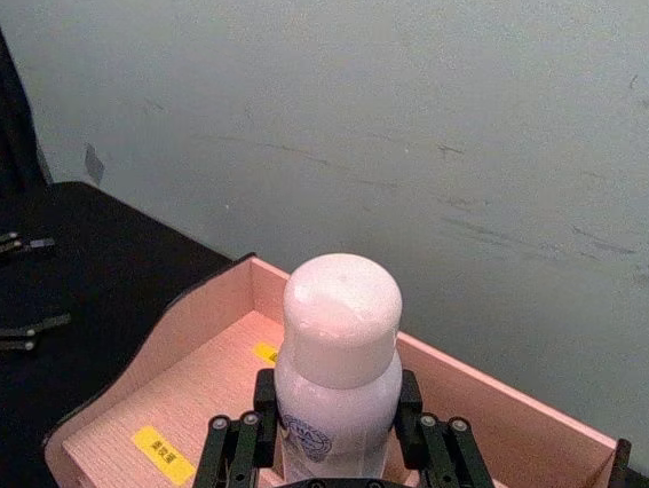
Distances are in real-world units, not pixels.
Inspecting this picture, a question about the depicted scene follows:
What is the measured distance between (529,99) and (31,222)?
69.3 cm

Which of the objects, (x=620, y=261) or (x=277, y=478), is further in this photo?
(x=620, y=261)

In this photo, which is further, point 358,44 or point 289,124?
point 289,124

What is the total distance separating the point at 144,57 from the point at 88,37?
0.127m

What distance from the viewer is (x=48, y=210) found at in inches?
27.87

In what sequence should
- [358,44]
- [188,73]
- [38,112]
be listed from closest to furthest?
[358,44] < [188,73] < [38,112]

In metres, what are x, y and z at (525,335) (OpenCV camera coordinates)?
(0.170, 0.077, 0.383)

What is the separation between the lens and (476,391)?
0.896ft

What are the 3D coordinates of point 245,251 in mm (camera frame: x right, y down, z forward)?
(-103, 10, 586)

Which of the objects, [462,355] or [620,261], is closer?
[620,261]

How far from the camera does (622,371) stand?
1.132ft

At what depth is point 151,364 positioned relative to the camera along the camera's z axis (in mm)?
320

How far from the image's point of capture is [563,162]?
308 mm

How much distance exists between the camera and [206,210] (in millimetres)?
602

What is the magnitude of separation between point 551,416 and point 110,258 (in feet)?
1.802

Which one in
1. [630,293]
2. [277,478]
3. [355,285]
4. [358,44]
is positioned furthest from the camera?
[358,44]

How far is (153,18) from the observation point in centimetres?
50.4

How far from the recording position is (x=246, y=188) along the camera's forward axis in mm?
530

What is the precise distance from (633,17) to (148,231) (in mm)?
605

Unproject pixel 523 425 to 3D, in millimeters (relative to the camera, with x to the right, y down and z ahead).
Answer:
(115, 105, 261)

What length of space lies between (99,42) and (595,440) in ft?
2.229

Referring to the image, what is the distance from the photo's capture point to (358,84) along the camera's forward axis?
380 millimetres

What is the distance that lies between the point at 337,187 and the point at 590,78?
0.228 m
